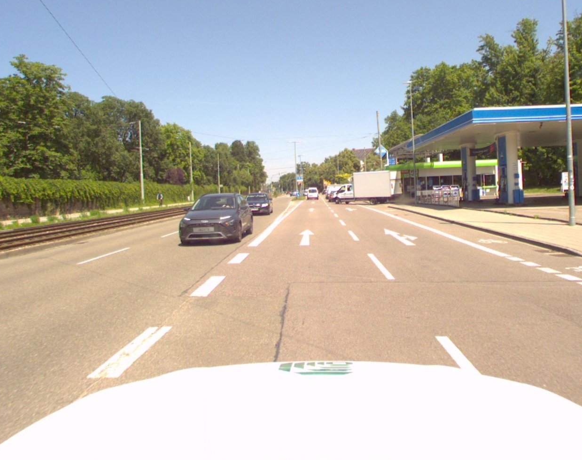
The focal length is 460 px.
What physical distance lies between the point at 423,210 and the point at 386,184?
17.1 meters

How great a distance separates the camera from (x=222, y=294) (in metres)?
6.76

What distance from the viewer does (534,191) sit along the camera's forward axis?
5030 centimetres

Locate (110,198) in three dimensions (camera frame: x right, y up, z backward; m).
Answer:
(-18.68, 3.35, -48.27)

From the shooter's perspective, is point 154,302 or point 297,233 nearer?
point 154,302

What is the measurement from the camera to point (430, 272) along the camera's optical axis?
8236mm

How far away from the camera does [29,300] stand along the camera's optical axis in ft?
23.2

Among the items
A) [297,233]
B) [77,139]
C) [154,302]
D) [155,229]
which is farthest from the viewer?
[77,139]

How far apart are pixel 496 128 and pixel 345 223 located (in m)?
13.4

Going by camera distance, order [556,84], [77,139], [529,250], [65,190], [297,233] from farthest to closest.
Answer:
1. [77,139]
2. [556,84]
3. [65,190]
4. [297,233]
5. [529,250]

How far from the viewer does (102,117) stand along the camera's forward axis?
59.0 m

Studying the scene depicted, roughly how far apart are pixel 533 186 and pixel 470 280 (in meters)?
53.8

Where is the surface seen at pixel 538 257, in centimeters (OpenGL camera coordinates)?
(551, -59, -998)

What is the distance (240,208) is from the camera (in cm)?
1442

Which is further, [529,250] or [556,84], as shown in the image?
[556,84]

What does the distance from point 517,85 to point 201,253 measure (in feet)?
178

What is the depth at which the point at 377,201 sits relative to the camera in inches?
1809

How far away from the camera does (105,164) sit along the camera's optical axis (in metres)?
62.6

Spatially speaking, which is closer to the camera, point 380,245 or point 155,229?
point 380,245

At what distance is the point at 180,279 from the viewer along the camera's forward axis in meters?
8.02

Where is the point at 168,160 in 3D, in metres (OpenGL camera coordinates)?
(-20.41, 11.63, -77.16)

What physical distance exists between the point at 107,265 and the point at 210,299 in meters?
4.74

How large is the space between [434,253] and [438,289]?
389 cm
